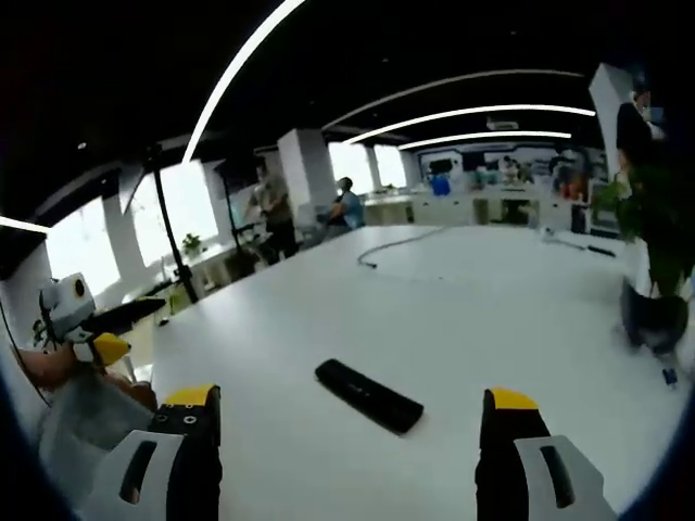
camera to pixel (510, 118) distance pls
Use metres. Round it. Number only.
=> 3.18
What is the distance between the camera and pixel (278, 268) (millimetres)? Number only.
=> 853
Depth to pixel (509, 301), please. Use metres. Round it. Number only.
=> 0.34
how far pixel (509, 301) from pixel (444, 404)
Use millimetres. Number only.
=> 249
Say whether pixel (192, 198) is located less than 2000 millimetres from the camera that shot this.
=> Nope
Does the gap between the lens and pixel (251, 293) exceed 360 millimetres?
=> Yep
